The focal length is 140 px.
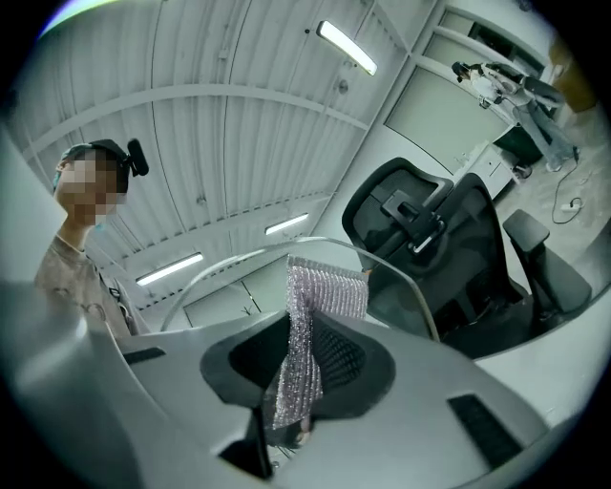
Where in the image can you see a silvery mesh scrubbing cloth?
[307,334]

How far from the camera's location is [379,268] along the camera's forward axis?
33.7cm

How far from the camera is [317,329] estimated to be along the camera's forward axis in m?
0.10

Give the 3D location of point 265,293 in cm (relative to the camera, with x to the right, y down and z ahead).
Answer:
(-110.6, 150.8, 389.7)

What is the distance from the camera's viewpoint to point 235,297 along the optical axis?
11.826ft

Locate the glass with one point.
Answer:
[405,279]

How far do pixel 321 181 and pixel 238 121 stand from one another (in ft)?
7.98

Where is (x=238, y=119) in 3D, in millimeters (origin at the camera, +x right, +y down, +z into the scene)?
(-740, -1348, 1242)

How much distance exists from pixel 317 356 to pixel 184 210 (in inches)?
91.84

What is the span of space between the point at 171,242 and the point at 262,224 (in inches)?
72.64

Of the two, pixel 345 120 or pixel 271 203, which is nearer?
pixel 345 120

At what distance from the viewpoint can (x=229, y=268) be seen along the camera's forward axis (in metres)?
3.60

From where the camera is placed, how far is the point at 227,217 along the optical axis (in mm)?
2330

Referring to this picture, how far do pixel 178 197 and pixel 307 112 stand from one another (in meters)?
2.11

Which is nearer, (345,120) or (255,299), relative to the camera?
(345,120)

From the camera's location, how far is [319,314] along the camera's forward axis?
9.9cm

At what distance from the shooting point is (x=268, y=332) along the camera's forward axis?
80mm

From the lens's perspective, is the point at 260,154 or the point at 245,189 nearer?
the point at 260,154

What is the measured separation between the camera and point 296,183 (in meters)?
2.88
